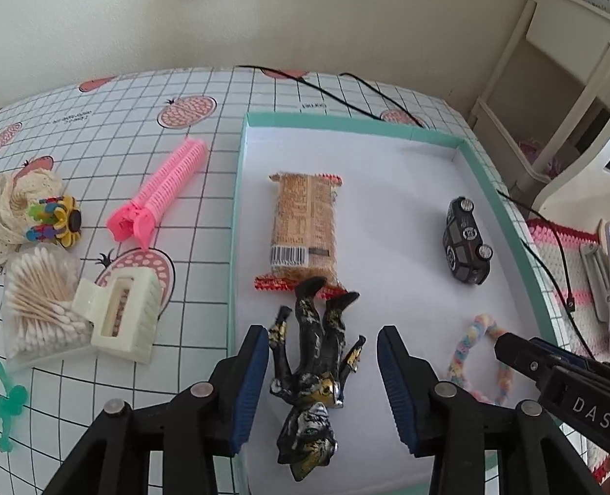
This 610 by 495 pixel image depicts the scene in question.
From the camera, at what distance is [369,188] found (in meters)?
0.251

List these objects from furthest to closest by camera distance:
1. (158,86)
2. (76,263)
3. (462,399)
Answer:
(158,86) > (76,263) > (462,399)

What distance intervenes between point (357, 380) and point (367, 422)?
0.088 feet

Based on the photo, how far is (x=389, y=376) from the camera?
0.306 feet

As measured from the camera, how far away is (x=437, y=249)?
8.91 inches

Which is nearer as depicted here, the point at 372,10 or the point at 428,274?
the point at 428,274

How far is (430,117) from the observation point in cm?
36.2

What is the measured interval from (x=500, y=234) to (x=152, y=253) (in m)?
0.290

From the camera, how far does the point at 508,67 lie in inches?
14.32

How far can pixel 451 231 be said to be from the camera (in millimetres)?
213

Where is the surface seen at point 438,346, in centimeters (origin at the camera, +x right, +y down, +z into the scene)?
(9.1, 6.8, 18.2)

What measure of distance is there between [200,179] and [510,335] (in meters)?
0.261

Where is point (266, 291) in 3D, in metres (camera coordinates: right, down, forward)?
(-0.025, 0.028, 0.187)

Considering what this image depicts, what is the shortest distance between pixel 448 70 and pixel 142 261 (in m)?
0.540

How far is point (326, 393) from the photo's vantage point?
0.131 metres

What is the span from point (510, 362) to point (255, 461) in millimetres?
162

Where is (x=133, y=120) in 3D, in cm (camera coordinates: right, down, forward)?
(-19.4, -14.3, 27.6)

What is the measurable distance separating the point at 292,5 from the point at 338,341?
45.6 centimetres

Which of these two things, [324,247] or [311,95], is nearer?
[324,247]

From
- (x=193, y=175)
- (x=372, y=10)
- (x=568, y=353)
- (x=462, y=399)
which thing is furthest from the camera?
(x=372, y=10)

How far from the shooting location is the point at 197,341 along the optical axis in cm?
16.7

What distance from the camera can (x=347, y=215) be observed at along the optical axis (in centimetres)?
23.0
